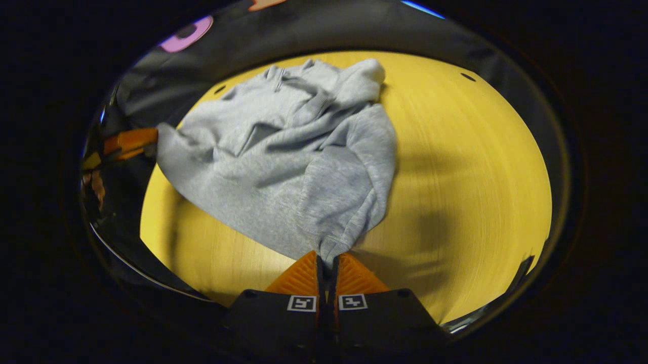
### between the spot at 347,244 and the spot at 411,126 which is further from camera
spot at 411,126

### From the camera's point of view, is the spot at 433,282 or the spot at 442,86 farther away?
spot at 442,86

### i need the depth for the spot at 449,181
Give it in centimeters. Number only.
15.8

